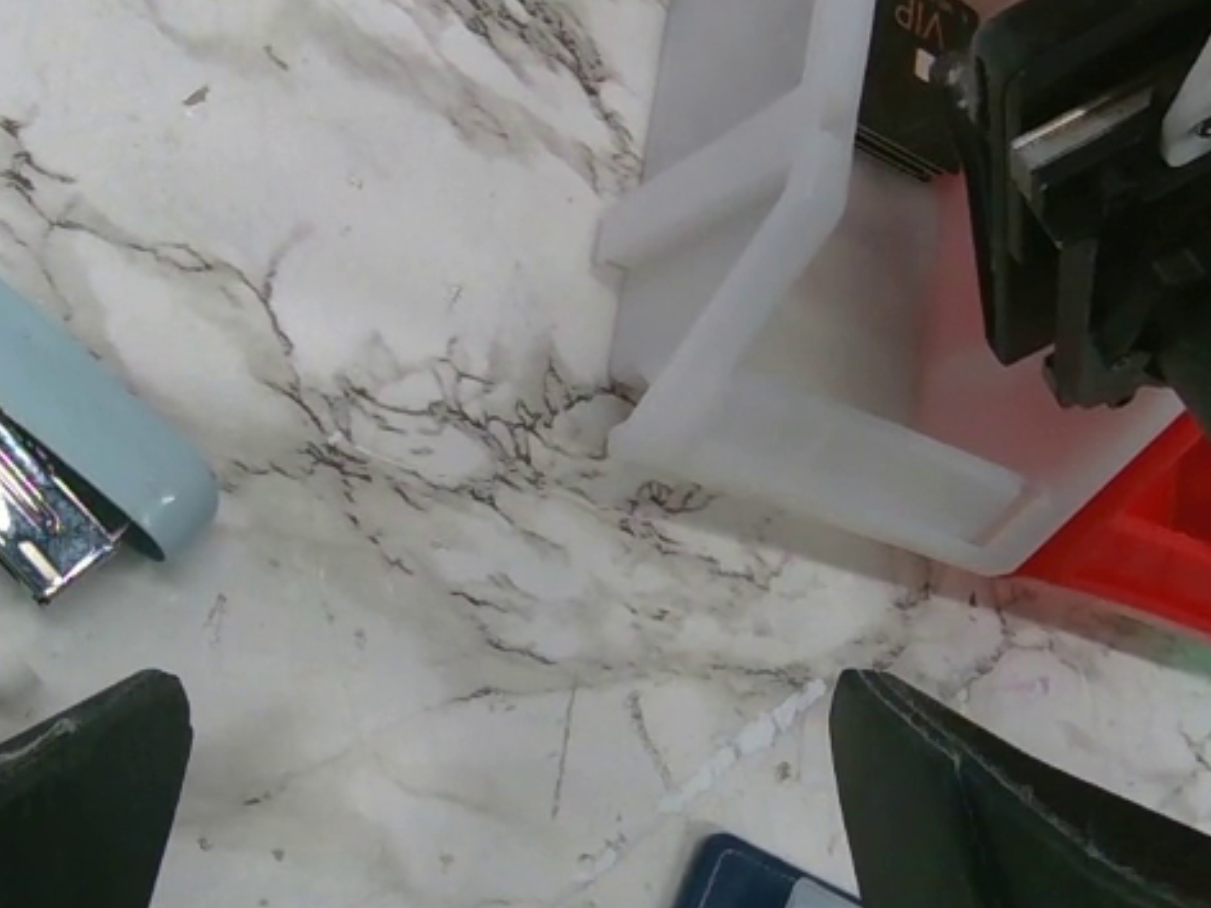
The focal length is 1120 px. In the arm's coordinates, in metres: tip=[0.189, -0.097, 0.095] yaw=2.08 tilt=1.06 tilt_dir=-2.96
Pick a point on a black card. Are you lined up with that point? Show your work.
Black card: pixel (922, 19)
Where the gripper would land if lowered vertically: (313, 687)
Gap right in the image ~ 0.166 m
Gap up in the image ~ 0.184 m
Image right, in the arm's axes = (cos(yaw), sin(yaw)) = (cos(2.08), sin(2.08)) = (-0.487, 0.873)
Image up, in the arm's axes = (-sin(yaw), cos(yaw)) = (-0.873, -0.487)
Move = gap right * image right + gap up * image up = 0.166 * (-0.487, 0.873) + 0.184 * (-0.873, -0.487) = (-0.241, 0.055) m
Target = tip + move = (0.189, -0.097) + (-0.241, 0.055) = (-0.052, -0.042) m
Length of the move = sqrt((-0.241)**2 + 0.055**2) = 0.247 m
Lined up (within 0.02 m)? 0.247 >= 0.02, so no
